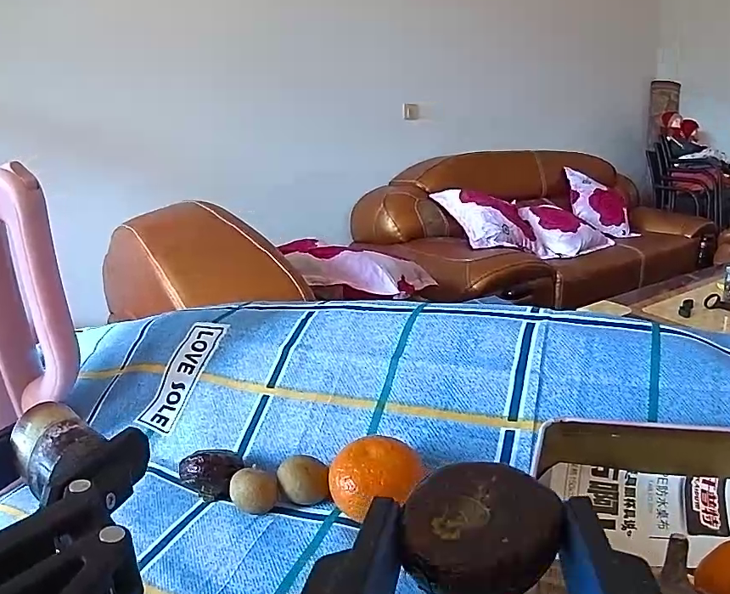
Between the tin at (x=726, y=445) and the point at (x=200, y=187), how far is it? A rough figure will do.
around 230cm
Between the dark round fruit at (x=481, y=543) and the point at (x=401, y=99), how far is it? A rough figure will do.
around 280cm
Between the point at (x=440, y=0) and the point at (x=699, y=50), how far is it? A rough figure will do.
around 243cm
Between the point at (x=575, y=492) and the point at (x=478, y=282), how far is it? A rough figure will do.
around 171cm
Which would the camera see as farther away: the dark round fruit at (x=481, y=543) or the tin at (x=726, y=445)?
the tin
